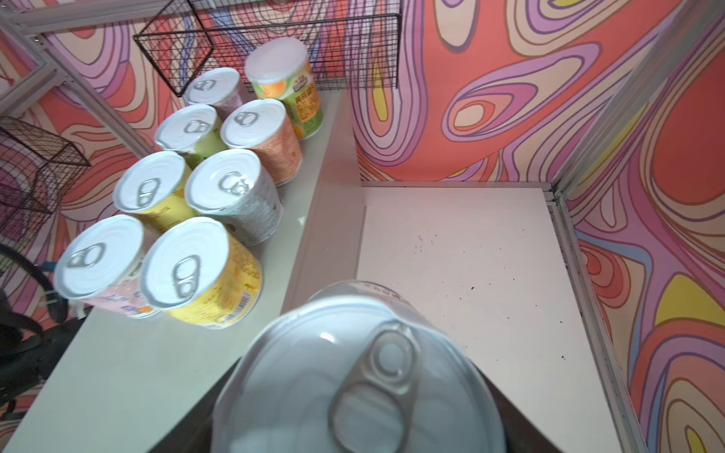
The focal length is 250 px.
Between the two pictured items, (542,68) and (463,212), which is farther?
(463,212)

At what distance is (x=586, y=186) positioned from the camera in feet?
1.96

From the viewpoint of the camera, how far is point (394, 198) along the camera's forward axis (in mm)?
711

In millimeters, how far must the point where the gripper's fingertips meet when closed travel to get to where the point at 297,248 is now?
180

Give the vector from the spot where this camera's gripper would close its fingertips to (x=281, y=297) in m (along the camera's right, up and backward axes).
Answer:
(-0.062, -0.013, -0.146)

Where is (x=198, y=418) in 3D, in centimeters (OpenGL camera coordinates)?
(-3.9, -4.8, -6.7)

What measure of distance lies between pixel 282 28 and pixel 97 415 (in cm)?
59.0

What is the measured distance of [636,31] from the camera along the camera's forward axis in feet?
1.34

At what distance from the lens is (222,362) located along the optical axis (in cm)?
21.9

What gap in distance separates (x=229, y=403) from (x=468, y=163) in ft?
2.39

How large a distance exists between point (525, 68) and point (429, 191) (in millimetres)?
316

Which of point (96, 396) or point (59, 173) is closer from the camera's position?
point (96, 396)

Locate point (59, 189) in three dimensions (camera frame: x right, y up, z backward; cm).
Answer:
(-68.8, 8.1, -60.6)

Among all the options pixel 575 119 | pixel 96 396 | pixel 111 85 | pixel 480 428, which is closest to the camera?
pixel 480 428

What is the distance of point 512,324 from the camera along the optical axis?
1.669ft

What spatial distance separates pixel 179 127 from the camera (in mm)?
302

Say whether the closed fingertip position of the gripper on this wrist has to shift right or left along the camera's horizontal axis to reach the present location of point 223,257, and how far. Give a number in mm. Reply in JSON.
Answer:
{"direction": "left", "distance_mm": 96}

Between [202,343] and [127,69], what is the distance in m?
0.71

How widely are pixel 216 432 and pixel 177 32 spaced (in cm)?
68.6

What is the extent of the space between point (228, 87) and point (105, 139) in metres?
0.66

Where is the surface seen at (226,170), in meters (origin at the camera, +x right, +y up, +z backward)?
(-0.120, 0.051, -0.252)

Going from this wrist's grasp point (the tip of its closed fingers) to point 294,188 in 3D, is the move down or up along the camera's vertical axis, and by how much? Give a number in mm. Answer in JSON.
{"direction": "up", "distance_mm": 93}

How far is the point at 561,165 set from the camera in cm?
63.4

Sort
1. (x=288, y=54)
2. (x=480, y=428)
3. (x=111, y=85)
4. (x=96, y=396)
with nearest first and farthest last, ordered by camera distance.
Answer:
1. (x=480, y=428)
2. (x=96, y=396)
3. (x=288, y=54)
4. (x=111, y=85)

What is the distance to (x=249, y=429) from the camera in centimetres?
7.2

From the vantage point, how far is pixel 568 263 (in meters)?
0.56

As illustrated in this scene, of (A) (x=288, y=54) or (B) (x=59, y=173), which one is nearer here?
(A) (x=288, y=54)
